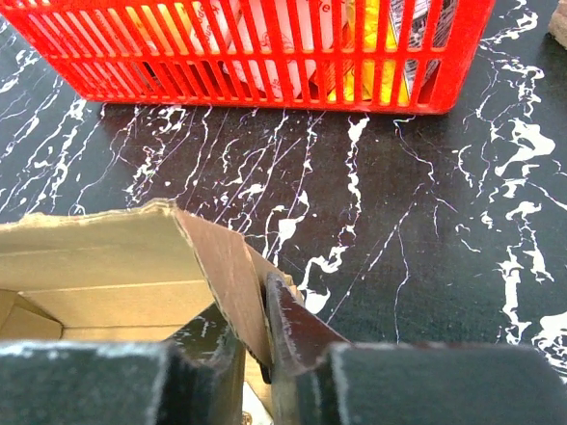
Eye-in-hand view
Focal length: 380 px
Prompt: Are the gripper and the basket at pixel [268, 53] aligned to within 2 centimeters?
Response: yes

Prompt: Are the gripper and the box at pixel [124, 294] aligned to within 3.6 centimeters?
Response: no

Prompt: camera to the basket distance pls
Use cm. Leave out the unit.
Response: 28.4

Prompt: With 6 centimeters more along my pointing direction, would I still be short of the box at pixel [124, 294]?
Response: no

